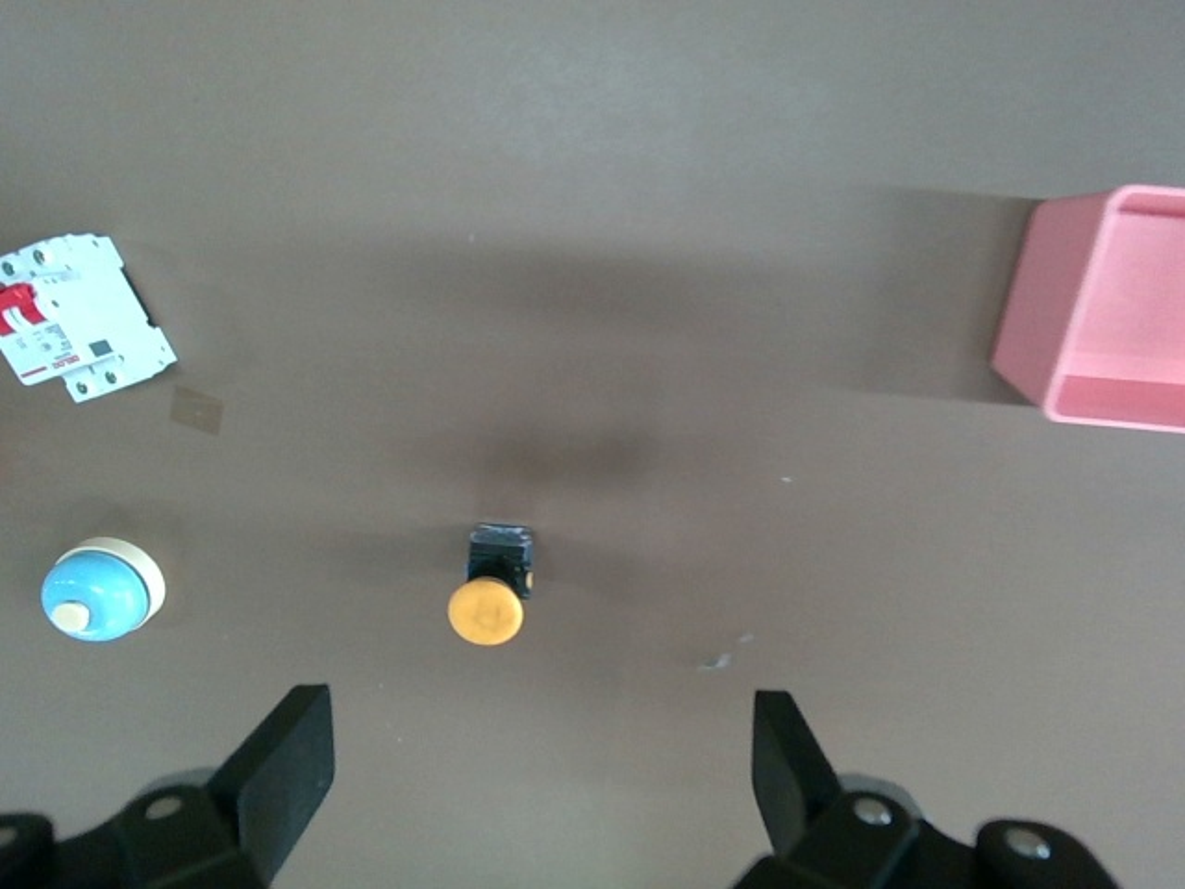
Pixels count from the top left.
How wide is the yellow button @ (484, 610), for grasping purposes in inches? 1.5
